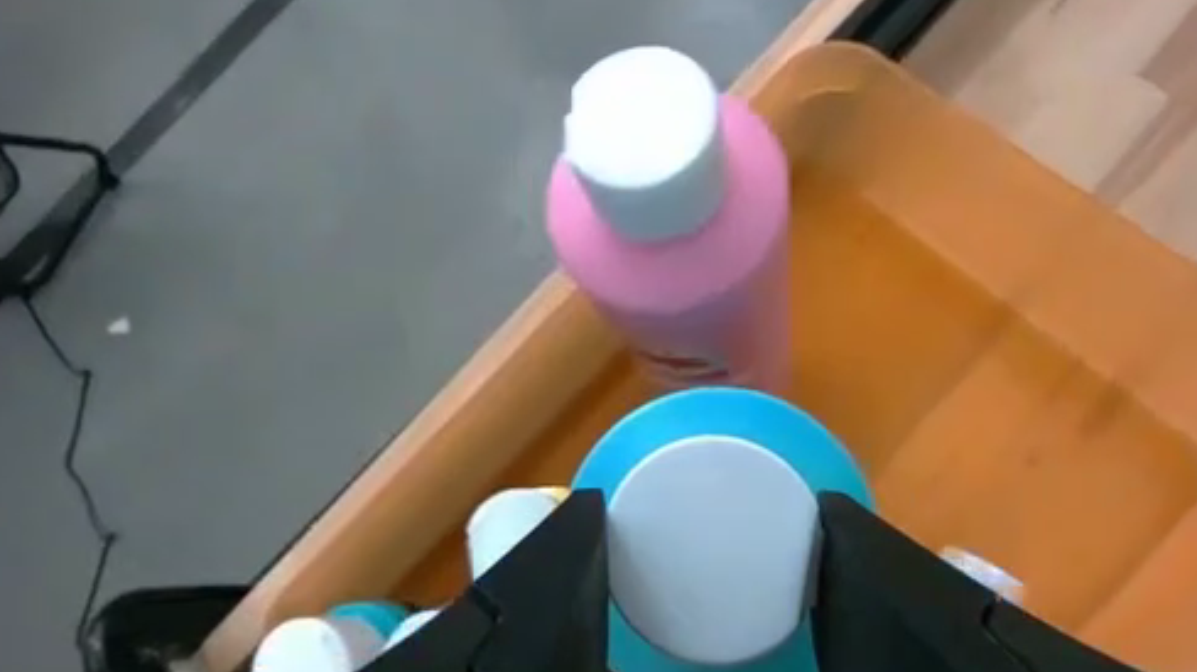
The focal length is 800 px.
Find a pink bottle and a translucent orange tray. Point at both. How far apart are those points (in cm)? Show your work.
Pink bottle: pixel (670, 168), depth ~ 12.8 cm
Translucent orange tray: pixel (1102, 427), depth ~ 25.7 cm
Difference across the image ~ 15.3 cm
Depth difference = 25.7 - 12.8 = 12.9 cm
Distance = sqrt(difference across the image**2 + depth difference**2) = sqrt(15.3**2 + 12.9**2) = 20.0 cm
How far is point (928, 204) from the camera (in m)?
0.27
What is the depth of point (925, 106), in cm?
23.1
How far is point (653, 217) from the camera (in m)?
0.14
